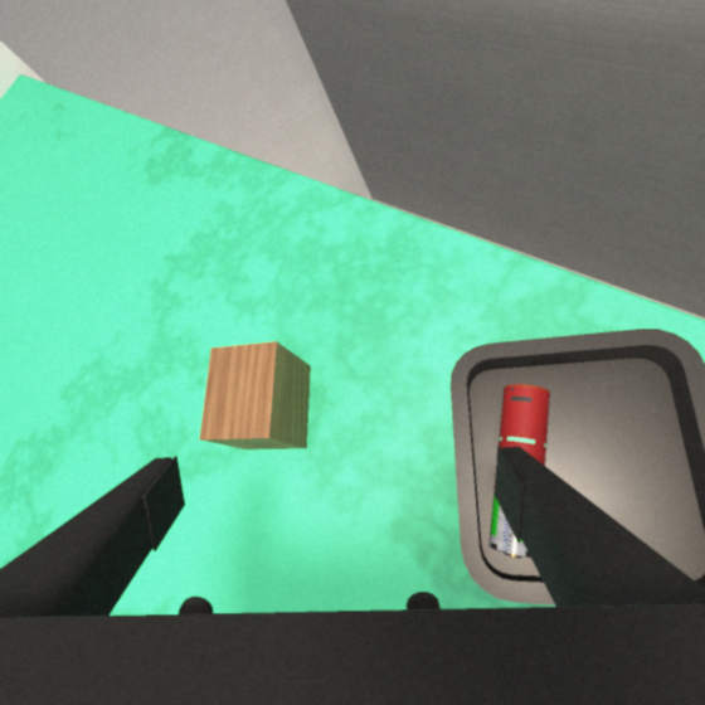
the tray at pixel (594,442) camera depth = 182 mm
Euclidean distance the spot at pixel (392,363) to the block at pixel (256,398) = 70 mm
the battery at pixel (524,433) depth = 175 mm
